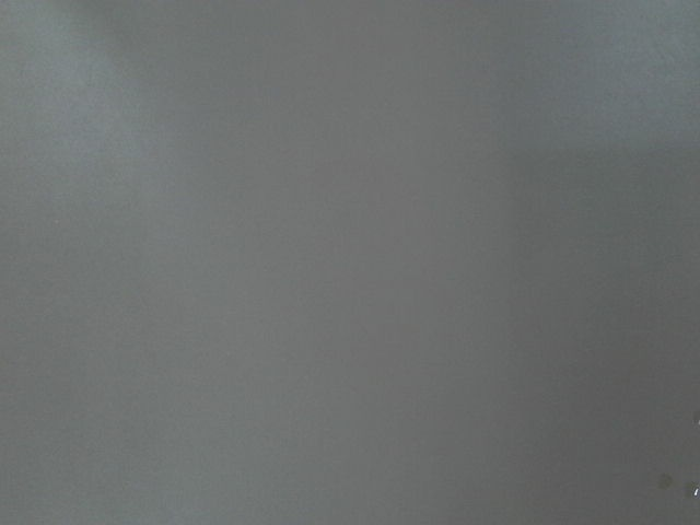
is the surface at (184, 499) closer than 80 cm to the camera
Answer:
yes
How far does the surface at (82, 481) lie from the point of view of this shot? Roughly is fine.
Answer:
about 37 cm
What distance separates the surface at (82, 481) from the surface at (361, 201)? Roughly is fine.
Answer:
about 29 cm
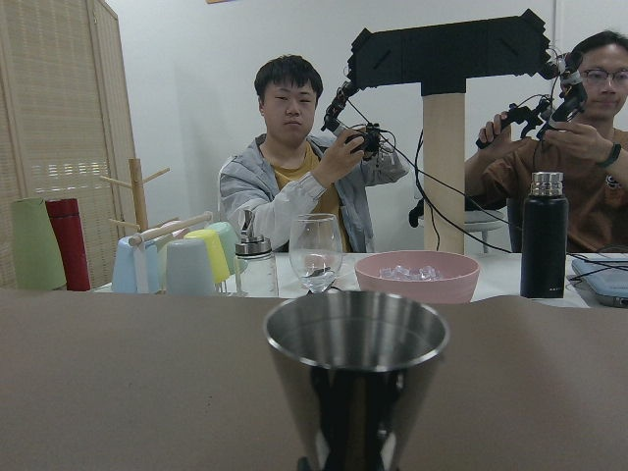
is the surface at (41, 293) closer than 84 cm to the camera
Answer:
yes
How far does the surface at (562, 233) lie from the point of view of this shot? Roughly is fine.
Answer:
about 77 cm
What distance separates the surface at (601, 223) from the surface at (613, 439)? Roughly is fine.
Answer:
about 130 cm
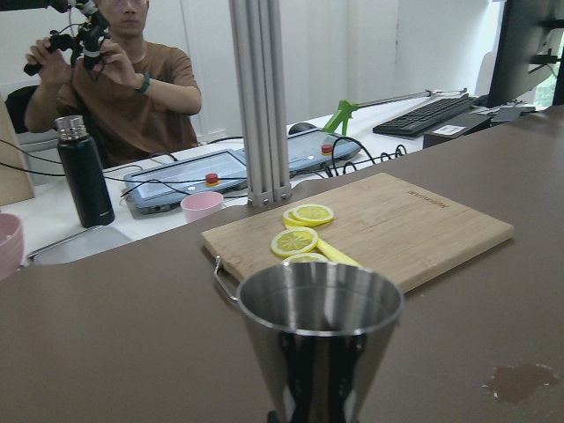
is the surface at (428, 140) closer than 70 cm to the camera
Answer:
no
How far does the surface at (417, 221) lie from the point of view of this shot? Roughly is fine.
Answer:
about 54 cm
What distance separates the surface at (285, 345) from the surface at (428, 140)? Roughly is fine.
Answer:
about 96 cm
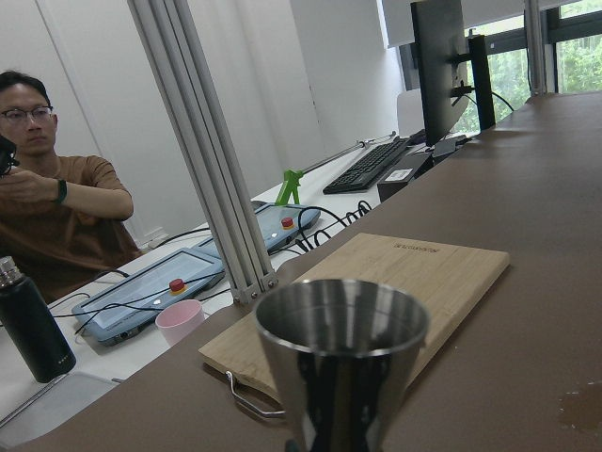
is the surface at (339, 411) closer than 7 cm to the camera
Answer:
no
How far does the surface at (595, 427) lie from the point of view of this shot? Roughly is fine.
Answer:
about 33 cm
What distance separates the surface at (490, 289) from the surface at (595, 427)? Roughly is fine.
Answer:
about 21 cm
